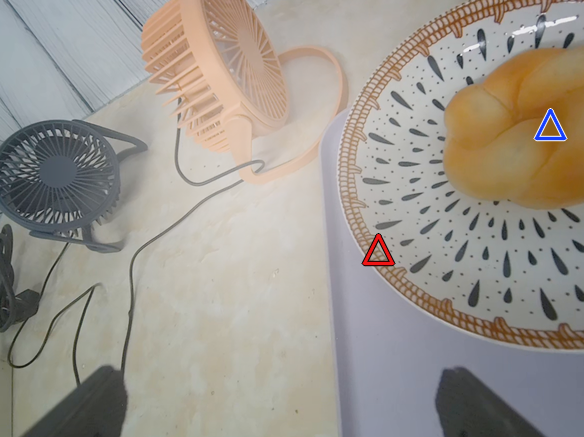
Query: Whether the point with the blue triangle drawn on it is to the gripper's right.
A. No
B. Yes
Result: B
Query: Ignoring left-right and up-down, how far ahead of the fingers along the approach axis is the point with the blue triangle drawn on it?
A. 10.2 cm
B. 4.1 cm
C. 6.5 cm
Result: A
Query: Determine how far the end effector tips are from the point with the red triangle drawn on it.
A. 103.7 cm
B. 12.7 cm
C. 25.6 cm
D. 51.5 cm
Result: B
